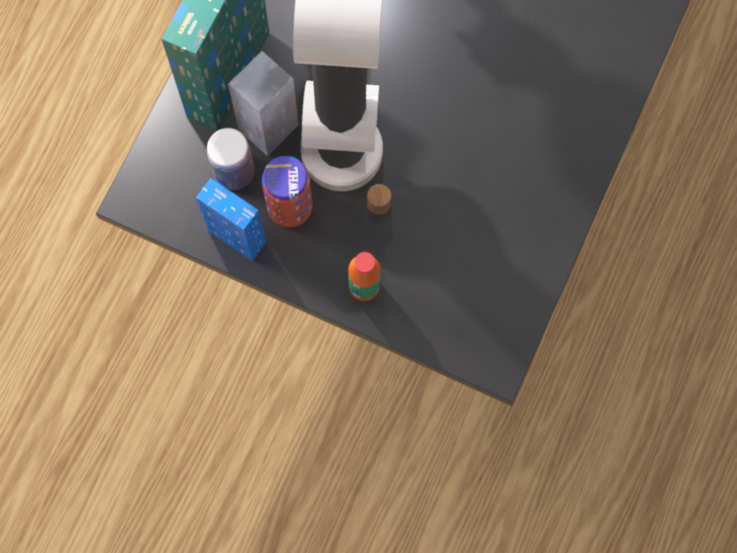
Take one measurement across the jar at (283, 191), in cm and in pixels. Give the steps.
Physical size: about 6.9 cm
Endpoints: (265, 195), (310, 187)
Apparent size = sqrt((310 - 265)^2 + (195 - 187)^2) = 46 px
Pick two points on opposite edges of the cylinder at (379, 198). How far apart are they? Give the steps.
Physical size: about 4.7 cm
Endpoints: (379, 184), (379, 214)
Apparent size = 214 - 184 = 30 px
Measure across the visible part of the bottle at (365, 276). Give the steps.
Physical size: about 4.6 cm
Endpoints: (349, 276), (379, 276)
Apparent size = 379 - 349 = 30 px
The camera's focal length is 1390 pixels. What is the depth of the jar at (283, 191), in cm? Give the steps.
Distance = focal length * physical size / apparent size = 1390 * 6.9 / 46 = 208.5 cm
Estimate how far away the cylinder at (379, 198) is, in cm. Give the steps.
Distance = focal length * physical size / apparent size = 1390 * 4.7 / 30 = 217.8 cm
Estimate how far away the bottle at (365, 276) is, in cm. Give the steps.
Distance = focal length * physical size / apparent size = 1390 * 4.6 / 30 = 213.1 cm
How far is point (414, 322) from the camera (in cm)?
219.9
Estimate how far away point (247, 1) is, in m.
2.112
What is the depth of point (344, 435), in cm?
298.5
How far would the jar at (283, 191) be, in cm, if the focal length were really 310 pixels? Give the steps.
Distance = focal length * physical size / apparent size = 310 * 6.9 / 46 = 46.5 cm
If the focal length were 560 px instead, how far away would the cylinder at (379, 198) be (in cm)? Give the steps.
Distance = focal length * physical size / apparent size = 560 * 4.7 / 30 = 87.7 cm
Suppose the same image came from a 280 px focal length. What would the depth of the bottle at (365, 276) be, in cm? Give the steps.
Distance = focal length * physical size / apparent size = 280 * 4.6 / 30 = 42.9 cm
